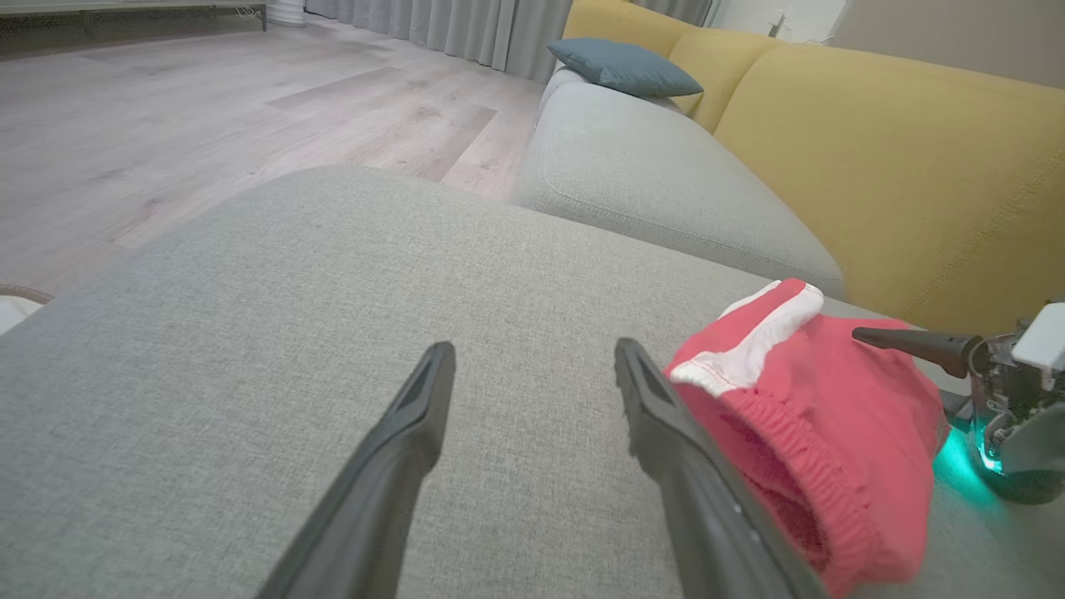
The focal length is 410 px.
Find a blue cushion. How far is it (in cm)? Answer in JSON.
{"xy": [624, 67], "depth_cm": 147.3}
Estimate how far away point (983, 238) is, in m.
0.53
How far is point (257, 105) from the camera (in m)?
1.41
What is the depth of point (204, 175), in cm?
98.0
